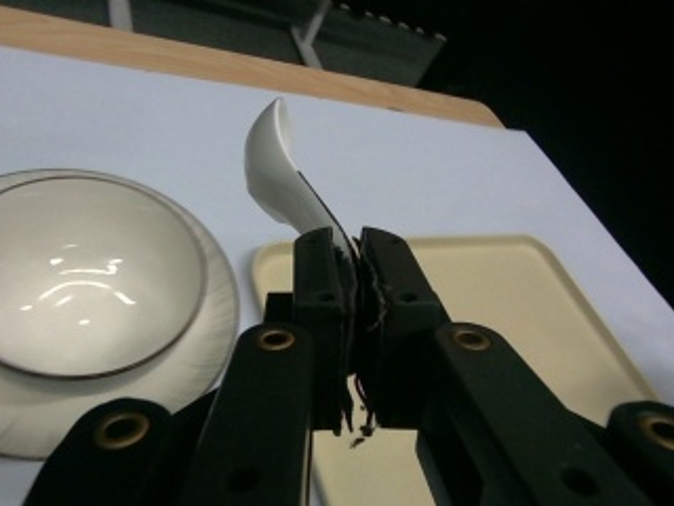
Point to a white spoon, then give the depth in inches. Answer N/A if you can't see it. (x=279, y=171), 5.5 in
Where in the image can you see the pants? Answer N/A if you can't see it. N/A
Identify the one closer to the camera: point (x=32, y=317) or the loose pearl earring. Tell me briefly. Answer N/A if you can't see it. N/A
